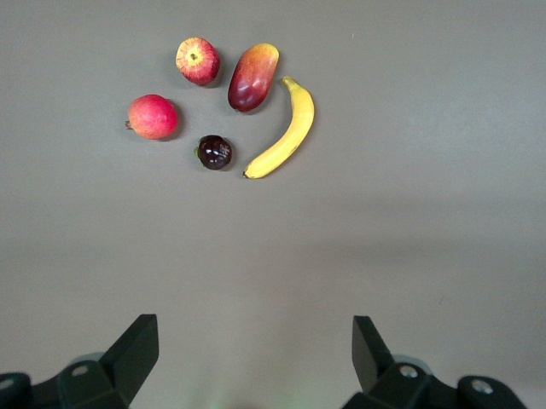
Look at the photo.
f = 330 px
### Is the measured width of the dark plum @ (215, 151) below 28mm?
no

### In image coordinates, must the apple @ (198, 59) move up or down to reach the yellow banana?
down

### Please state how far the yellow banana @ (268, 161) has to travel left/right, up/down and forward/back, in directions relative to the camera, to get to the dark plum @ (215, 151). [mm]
left 90mm, up 16mm, back 15mm

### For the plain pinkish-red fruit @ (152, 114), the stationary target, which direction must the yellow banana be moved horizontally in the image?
left

